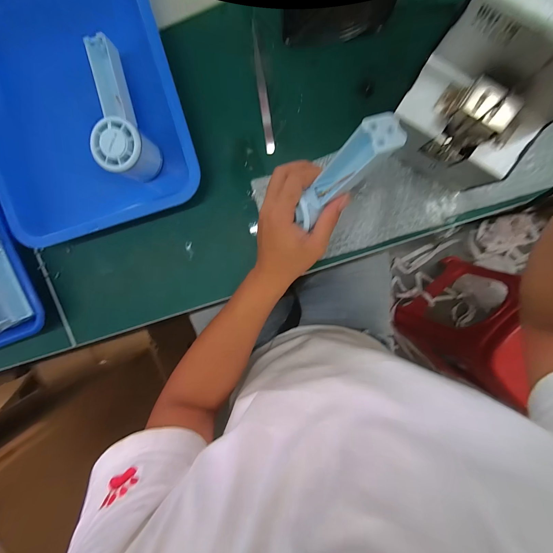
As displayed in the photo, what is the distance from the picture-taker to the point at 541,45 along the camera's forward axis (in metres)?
0.205

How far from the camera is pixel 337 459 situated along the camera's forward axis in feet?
0.687

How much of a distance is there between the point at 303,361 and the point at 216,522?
0.654 ft

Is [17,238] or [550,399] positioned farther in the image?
[17,238]

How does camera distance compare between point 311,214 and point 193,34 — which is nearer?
point 311,214

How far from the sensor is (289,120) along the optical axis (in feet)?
1.065

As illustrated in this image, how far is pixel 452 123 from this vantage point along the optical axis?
0.247m

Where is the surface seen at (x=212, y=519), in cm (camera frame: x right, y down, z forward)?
(-4.3, 16.5, 17.9)

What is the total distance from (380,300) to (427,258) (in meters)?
0.677

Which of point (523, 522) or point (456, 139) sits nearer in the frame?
point (523, 522)

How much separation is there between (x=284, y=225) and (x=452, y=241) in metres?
0.983

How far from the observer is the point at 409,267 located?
1041 millimetres

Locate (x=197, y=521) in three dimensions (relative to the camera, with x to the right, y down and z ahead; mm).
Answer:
(-54, 168, 180)

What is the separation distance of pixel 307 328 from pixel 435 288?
2.456 feet

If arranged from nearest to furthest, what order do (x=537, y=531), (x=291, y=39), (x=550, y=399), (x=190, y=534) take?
(x=537, y=531) < (x=190, y=534) < (x=550, y=399) < (x=291, y=39)

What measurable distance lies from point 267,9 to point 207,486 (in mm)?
483

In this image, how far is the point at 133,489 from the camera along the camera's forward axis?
23.1cm

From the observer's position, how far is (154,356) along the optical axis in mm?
699

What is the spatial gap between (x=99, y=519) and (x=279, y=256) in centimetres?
27.7

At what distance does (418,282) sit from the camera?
3.406ft

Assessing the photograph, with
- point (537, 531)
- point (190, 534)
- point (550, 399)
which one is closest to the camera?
point (537, 531)

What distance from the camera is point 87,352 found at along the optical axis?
2.309 ft

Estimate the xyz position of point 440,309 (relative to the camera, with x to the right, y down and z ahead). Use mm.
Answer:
(680, 136, 1093)
